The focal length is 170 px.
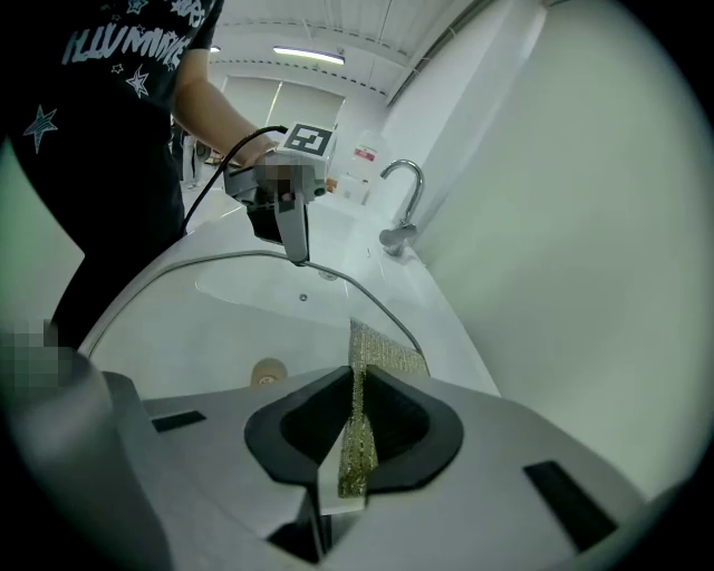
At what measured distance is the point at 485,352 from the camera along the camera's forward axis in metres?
0.34

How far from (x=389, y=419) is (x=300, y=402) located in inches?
2.10

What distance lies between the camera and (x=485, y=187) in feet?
1.48

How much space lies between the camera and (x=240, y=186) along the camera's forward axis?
0.604ft

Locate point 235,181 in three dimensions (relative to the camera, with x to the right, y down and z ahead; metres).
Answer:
(-0.170, -0.139, 0.180)

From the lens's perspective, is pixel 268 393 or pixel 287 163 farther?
pixel 287 163

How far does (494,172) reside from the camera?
41.8 centimetres

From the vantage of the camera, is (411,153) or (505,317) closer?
(505,317)

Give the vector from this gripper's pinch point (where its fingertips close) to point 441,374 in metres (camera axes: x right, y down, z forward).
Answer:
(0.146, 0.104, 0.144)

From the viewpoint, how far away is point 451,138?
50.5cm

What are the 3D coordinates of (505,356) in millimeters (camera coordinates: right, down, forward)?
(330, 168, 292)

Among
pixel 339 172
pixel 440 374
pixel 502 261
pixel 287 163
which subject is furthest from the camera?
pixel 339 172

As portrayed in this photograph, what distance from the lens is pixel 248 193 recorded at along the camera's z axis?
192 mm

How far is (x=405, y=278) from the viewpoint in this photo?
43.6cm

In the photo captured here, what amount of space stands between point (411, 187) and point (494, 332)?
0.61 metres

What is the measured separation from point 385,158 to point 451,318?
5.055 ft

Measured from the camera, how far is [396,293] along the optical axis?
38.9cm

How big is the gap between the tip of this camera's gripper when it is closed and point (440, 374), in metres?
0.23

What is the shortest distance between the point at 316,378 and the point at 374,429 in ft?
0.19

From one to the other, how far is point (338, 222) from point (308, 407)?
738mm

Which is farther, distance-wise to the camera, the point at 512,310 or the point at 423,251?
the point at 423,251

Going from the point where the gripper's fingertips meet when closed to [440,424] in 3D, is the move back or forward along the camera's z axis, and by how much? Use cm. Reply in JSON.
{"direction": "back", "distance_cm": 6.0}

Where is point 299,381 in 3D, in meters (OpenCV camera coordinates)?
(-0.032, 0.054, 0.080)

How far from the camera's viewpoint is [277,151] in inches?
6.62

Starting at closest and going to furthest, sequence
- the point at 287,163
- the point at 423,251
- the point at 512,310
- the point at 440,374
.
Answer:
1. the point at 287,163
2. the point at 440,374
3. the point at 512,310
4. the point at 423,251

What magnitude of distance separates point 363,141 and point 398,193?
1.11 meters

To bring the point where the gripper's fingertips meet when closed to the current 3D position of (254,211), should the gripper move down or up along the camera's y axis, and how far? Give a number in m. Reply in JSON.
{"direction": "up", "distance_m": 0.160}
